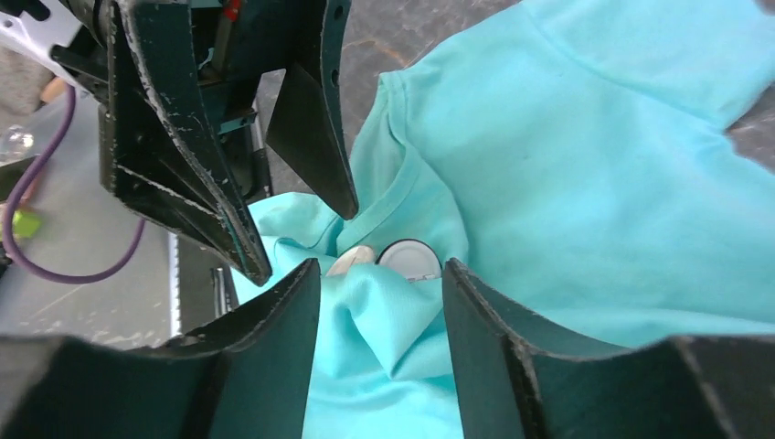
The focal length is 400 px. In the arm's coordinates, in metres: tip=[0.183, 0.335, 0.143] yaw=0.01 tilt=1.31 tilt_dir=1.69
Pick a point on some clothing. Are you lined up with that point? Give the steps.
Clothing: at (545, 160)
Spot straight below the gripper: (461, 319)
Offset right in the picture: about 0.068 m
Offset up in the picture: about 0.104 m
Picture right, in the arm's axes = (cos(yaw), sin(yaw)) = (cos(0.01), sin(0.01)) = (1.000, 0.010)
Picture up, in the arm's axes = (-sin(yaw), cos(yaw)) = (-0.010, 1.000)
Move = offset right * picture right + offset up * picture up = 0.068 * (1.000, 0.010) + 0.104 * (-0.010, 1.000) = (0.067, 0.105) m
Target = tip + move = (0.183, 0.335) + (0.067, 0.105) = (0.250, 0.440) m
Distance to move = sqrt(0.067^2 + 0.105^2) = 0.125 m
Lined up (within 0.02 m)? 0.125 >= 0.02, so no
